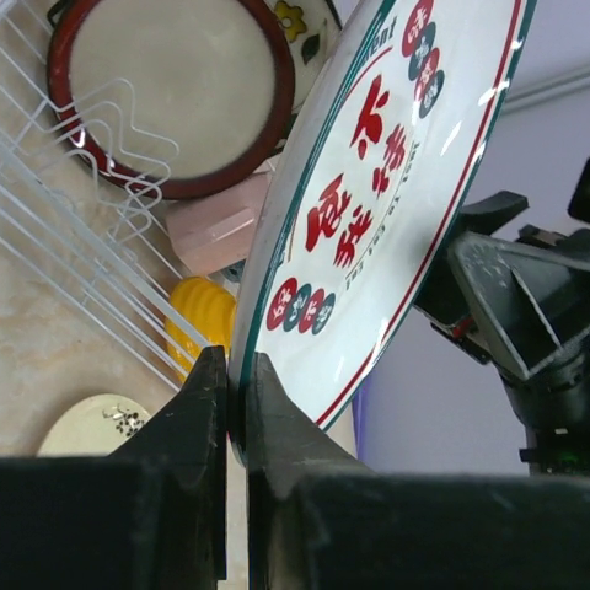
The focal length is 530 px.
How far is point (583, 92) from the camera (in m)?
0.883
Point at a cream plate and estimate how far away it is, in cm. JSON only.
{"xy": [385, 148], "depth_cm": 18.3}
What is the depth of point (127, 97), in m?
0.448
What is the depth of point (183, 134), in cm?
47.6
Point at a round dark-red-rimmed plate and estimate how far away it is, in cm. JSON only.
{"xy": [199, 55], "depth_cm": 43.5}
